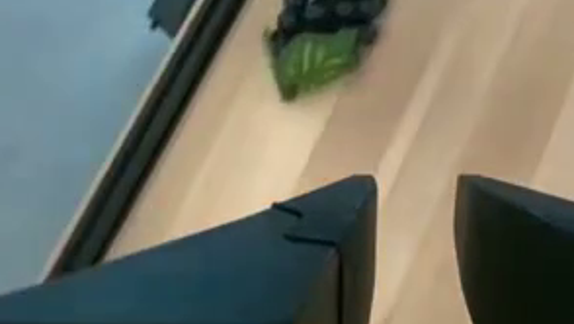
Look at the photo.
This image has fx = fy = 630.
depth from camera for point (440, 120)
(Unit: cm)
Approximately 41.4 cm.
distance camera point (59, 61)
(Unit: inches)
Approximately 57.0 in.
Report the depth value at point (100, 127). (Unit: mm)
Approximately 1377 mm.
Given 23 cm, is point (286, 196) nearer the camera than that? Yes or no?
No.
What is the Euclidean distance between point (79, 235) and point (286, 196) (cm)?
Approximately 14.1 cm.
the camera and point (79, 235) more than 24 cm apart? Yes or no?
Yes.
